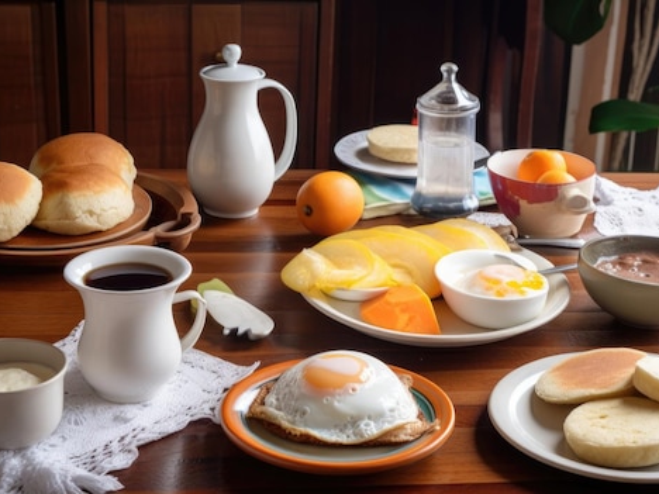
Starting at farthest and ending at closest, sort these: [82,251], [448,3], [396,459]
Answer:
[448,3] → [82,251] → [396,459]

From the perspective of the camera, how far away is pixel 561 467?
1057mm

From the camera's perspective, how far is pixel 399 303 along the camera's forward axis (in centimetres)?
136

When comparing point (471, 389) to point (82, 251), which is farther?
point (82, 251)

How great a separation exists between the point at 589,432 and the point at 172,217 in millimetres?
807

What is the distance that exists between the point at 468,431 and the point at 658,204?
0.80m

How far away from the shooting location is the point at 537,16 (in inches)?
110

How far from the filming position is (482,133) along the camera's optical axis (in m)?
3.32

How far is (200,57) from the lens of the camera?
2660 millimetres

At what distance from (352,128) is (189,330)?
6.64ft

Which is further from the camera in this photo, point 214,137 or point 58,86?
point 58,86

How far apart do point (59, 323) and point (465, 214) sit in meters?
0.68

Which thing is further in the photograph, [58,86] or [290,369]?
[58,86]

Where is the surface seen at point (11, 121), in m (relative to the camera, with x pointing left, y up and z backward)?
(0.73, 0.29, -2.66)

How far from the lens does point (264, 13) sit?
2645 millimetres

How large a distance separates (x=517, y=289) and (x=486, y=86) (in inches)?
74.2

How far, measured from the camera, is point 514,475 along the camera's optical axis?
1.08m

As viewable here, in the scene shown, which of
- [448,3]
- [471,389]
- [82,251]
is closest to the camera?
[471,389]

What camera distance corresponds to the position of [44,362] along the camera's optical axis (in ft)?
3.65

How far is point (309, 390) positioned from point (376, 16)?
2.19 meters

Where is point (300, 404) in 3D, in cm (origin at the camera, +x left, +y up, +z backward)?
(3, -15, -108)

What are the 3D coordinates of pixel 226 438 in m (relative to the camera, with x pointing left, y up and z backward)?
(0.10, -0.19, -1.12)

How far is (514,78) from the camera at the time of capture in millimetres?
2963
